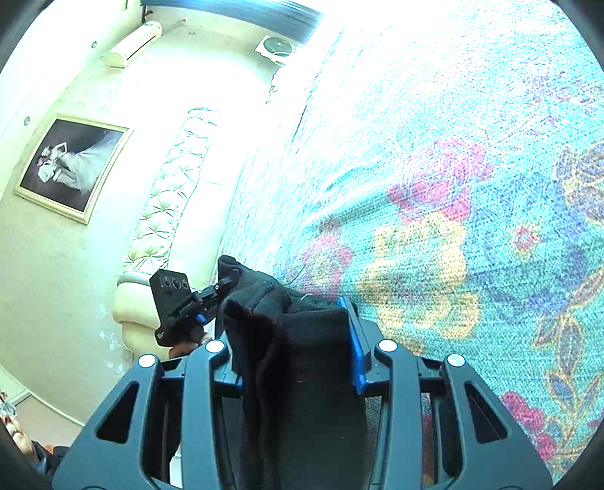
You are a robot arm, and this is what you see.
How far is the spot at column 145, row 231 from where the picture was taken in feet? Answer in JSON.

{"answer_ft": 4}

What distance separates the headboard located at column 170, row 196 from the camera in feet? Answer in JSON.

{"answer_ft": 4}

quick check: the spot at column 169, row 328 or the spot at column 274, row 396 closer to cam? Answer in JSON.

{"answer": "spot at column 274, row 396"}

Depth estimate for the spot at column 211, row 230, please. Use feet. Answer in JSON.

{"answer_ft": 4}

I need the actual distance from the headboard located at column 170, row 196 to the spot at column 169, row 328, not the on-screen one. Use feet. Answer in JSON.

{"answer_ft": 4}

